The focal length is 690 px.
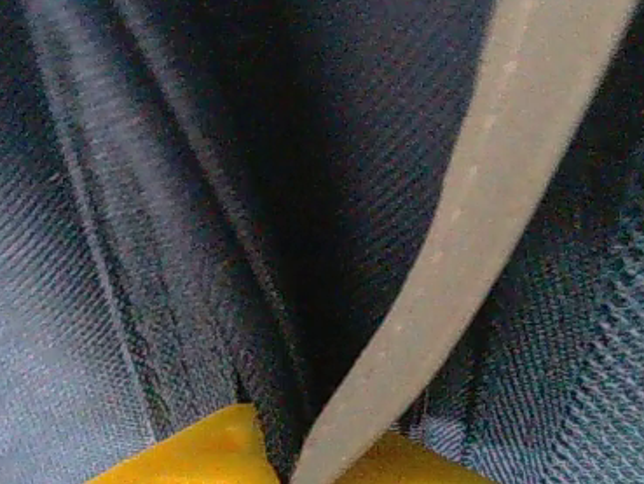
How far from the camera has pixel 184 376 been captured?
10.0 centimetres

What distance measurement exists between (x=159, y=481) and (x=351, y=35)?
0.170ft

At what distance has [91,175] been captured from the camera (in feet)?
0.288

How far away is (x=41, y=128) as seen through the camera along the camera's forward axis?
0.088 metres

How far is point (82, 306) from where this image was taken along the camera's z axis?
10.1cm

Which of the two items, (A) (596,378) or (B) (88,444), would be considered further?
(B) (88,444)

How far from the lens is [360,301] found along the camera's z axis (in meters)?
0.089

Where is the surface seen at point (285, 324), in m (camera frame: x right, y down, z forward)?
(-0.005, 0.010, 0.088)

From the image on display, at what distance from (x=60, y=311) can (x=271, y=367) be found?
36mm

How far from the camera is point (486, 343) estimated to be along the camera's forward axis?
0.287 ft

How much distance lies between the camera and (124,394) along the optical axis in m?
0.109

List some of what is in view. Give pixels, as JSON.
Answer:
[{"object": "pale strip", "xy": [555, 79]}]

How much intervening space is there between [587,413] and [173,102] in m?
0.066

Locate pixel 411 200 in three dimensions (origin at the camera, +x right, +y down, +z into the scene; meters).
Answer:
(0.010, -0.005, 0.081)

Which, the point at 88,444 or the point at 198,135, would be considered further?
the point at 88,444

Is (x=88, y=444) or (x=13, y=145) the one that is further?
(x=88, y=444)

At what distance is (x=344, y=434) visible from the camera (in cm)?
7.1

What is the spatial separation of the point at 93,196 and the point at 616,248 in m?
0.065
